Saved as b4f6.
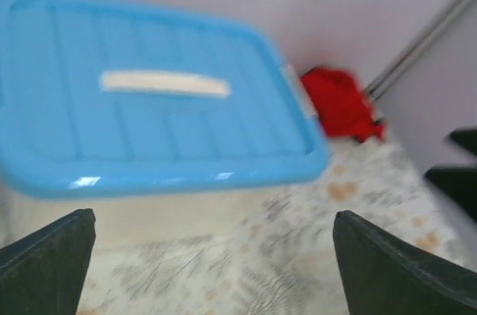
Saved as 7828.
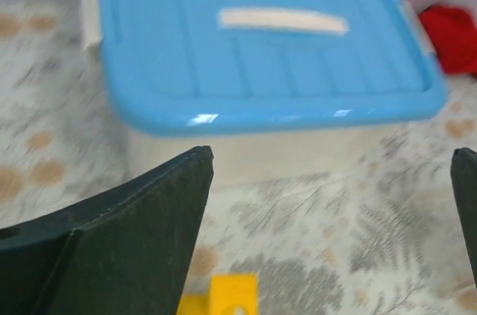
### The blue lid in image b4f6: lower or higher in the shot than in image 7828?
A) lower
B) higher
A) lower

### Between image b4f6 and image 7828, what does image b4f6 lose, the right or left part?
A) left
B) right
A) left

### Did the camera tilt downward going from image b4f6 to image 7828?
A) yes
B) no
A) yes

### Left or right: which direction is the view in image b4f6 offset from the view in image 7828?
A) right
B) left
A) right

